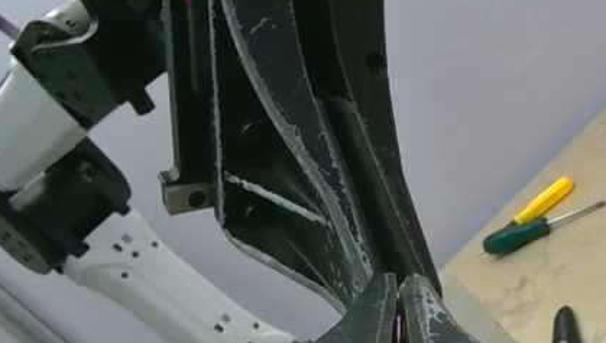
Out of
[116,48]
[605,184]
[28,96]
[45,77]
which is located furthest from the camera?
[605,184]

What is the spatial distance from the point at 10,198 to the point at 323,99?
387mm

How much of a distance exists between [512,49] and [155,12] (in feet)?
2.061

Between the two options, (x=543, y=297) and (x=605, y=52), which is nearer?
(x=543, y=297)

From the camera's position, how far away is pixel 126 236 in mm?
546

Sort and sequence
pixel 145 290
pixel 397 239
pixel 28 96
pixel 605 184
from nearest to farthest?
pixel 397 239 → pixel 28 96 → pixel 145 290 → pixel 605 184

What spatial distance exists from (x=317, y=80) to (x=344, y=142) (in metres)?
0.025

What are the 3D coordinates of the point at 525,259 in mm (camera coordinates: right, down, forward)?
(252, 100, 685)

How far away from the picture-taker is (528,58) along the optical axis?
2.655ft

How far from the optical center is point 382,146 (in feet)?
0.612

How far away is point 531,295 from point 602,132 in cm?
27.4

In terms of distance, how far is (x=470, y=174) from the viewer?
83.6 centimetres

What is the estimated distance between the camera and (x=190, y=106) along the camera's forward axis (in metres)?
0.218

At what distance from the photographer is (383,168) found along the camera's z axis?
18.3 cm

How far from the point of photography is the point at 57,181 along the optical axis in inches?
20.76

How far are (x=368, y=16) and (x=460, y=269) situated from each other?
652mm

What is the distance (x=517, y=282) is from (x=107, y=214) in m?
0.417

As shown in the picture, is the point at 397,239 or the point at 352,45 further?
the point at 352,45

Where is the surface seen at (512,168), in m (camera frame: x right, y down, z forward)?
(0.290, -0.003, 0.835)

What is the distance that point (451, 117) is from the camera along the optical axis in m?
0.822

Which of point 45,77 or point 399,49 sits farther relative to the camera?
point 399,49

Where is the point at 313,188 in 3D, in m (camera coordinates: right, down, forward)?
(0.004, 0.005, 0.188)

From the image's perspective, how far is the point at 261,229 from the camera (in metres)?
0.216
